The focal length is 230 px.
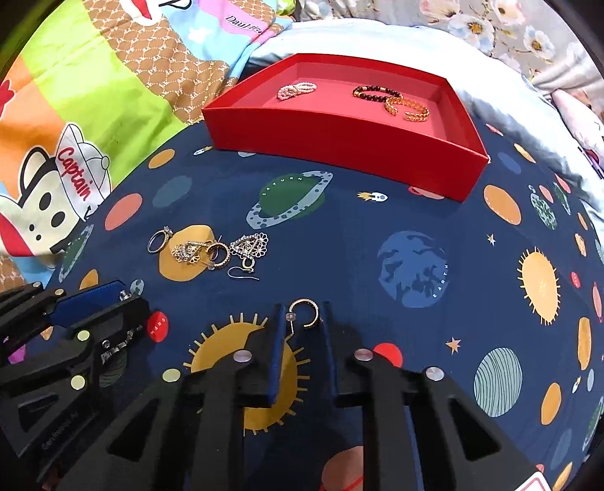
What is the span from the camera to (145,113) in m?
0.241

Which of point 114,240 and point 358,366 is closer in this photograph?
point 358,366

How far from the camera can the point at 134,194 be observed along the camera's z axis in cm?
18.7

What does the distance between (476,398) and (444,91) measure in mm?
361

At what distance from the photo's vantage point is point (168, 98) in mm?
259

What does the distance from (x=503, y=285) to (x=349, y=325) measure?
12.0 centimetres

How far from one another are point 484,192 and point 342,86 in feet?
0.825

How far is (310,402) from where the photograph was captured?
10.2cm

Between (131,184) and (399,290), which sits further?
(131,184)

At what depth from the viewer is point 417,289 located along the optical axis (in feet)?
0.421

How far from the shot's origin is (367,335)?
118 mm

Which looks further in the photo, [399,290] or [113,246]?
[113,246]

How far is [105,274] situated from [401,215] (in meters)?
0.238

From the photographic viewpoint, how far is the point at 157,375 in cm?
10.7

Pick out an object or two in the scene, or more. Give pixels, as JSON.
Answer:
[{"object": "gold hoop earring", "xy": [308, 313]}]

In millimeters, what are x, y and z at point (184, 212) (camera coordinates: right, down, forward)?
(-94, -33, 167)

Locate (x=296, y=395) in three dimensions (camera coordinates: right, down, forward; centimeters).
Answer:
(-0.4, 7.2, 10.4)

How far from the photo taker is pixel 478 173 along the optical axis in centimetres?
12.8
